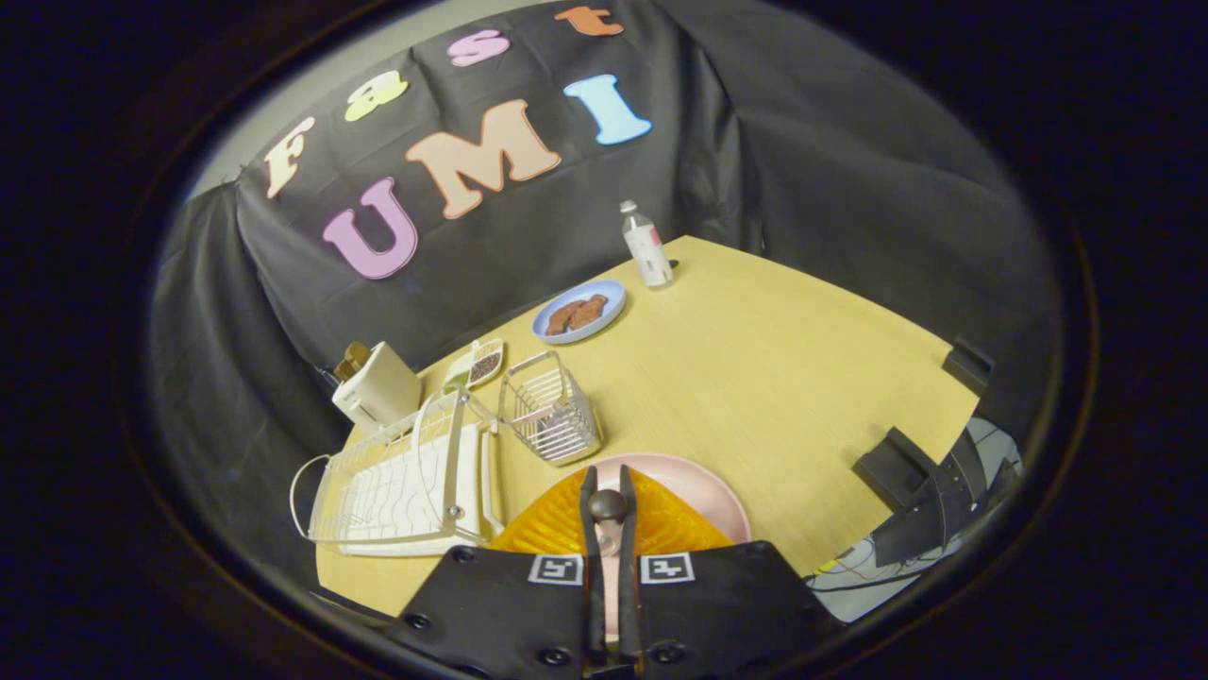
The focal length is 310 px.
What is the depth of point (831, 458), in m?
0.216
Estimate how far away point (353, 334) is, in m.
0.820
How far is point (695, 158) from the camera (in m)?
0.735
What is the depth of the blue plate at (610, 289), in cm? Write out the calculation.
True size ≈ 21.7 cm
Edges: (535, 335), (624, 290)
Apparent size = sqrt((624 - 535)^2 + (335 - 290)^2) = 100 px
Distance from the camera = focal length * true size / apparent size = 310 * 21.7 / 100 = 67.3 cm
